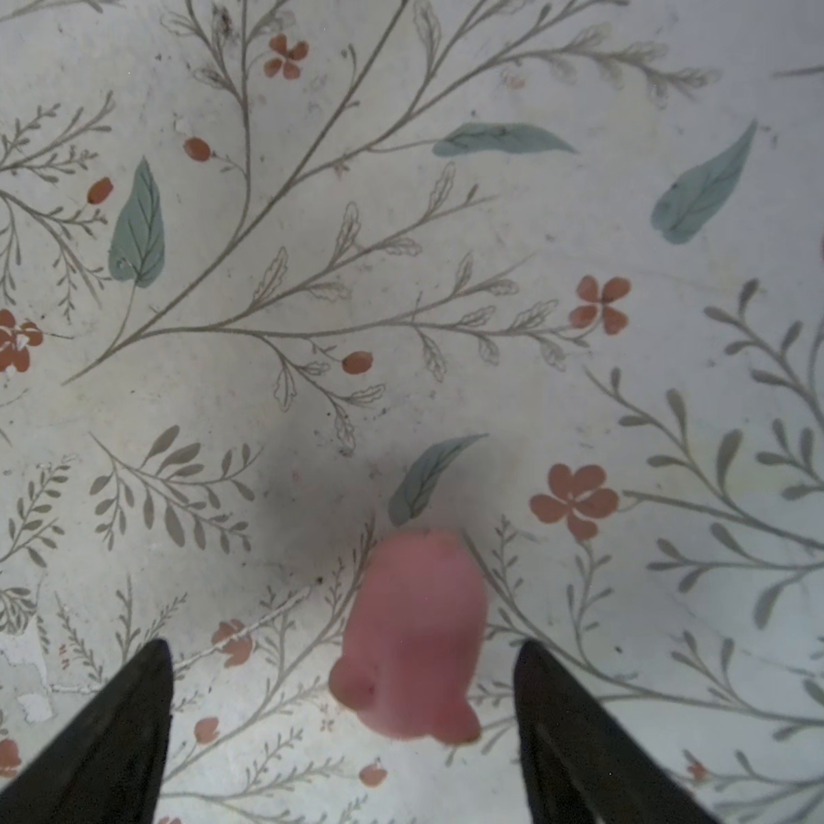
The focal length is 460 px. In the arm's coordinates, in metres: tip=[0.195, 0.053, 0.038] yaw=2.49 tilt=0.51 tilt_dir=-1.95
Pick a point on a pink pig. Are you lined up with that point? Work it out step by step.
Pink pig: at (402, 673)
Spot straight below the gripper: (343, 647)
Offset right in the picture ≈ 0.012 m
Offset up in the picture ≈ -0.003 m
Picture right, in the arm's axes = (cos(yaw), sin(yaw)) = (cos(2.49), sin(2.49)) = (-0.795, 0.606)
Picture up, in the arm's axes = (-sin(yaw), cos(yaw)) = (-0.606, -0.795)
Move = offset right · picture right + offset up · picture up = 0.012 · (-0.795, 0.606) + (-0.003) · (-0.606, -0.795) = (-0.008, 0.010) m
New position = tip + move = (0.195, 0.053) + (-0.008, 0.010) = (0.187, 0.063) m
Length of the move = √((-0.008)² + 0.010²) = 0.013 m
Lined up (within 0.02 m)? 0.013 < 0.02, so yes
